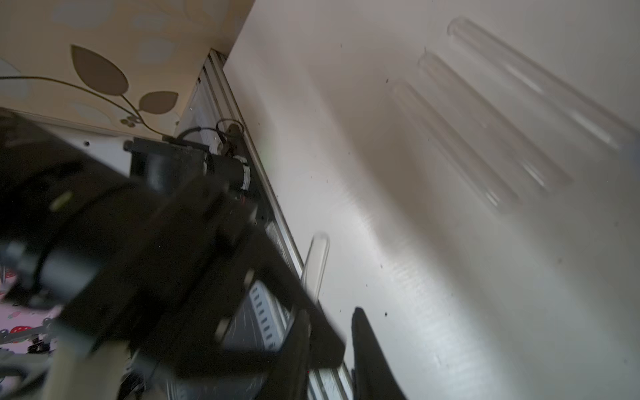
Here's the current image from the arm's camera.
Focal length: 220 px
What is the Euclidean distance between the spot at x=501, y=107 and the spot at x=425, y=125 (meters)? Return JSON. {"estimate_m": 0.057}
I'd like to know the distance between the spot at x=479, y=362 and the spot at x=579, y=60. Answer in meters. Return JSON. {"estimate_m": 0.218}
When you look at this photo, can you tell me which of the two, the spot at x=479, y=362 or the spot at x=288, y=17, is positioned farther away from the camera that took it? Return JSON. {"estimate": "spot at x=288, y=17"}
Tell me how far into the scene the spot at x=412, y=331 sits, measured from the camera. Answer in meters. Return JSON. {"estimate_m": 0.211}
Is the spot at x=368, y=178 nearer to the camera than the spot at x=425, y=125, or the other way round? Return JSON. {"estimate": "spot at x=425, y=125"}
What's the distance from my viewpoint to the spot at x=579, y=60 (meters)? Return JSON. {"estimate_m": 0.152}
